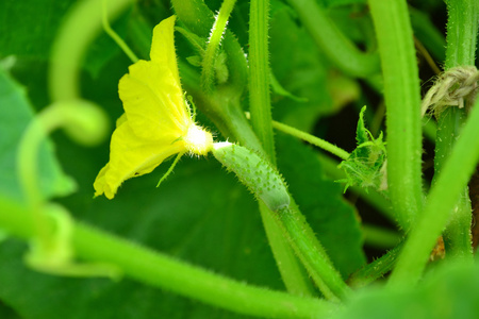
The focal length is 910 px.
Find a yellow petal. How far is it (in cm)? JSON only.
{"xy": [132, 158], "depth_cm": 24.3}
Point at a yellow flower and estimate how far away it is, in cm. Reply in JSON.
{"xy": [151, 116], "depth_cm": 24.0}
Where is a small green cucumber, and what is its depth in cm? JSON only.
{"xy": [253, 173], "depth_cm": 23.6}
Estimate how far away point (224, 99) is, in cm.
26.8
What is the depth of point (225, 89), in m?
0.27
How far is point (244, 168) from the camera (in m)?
0.24
